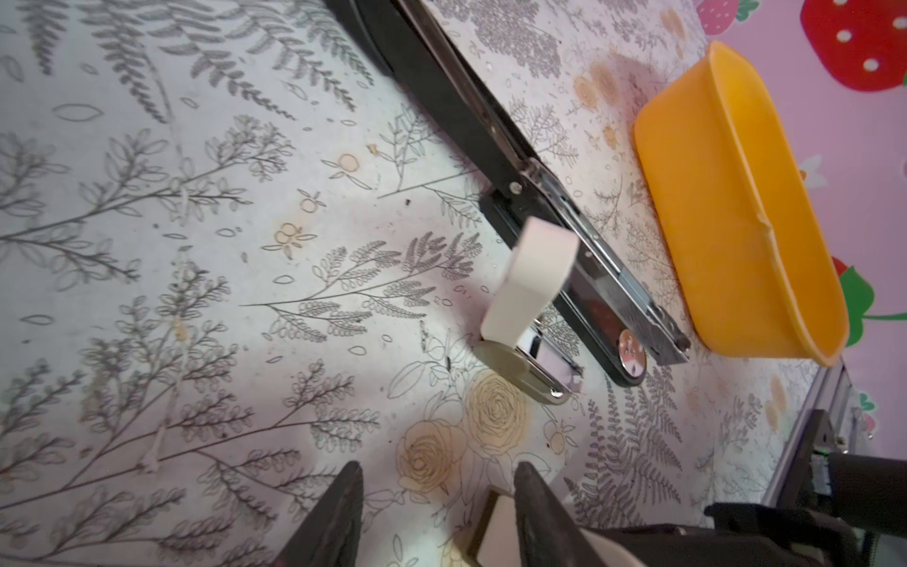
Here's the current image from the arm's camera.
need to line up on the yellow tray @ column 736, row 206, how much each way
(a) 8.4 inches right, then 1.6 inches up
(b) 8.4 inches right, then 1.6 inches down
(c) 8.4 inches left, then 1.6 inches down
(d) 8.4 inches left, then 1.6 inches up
a
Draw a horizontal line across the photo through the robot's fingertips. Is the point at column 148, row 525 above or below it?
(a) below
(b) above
a
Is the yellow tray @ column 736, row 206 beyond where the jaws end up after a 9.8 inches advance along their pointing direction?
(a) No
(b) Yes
a
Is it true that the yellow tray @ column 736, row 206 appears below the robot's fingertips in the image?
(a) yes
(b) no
b
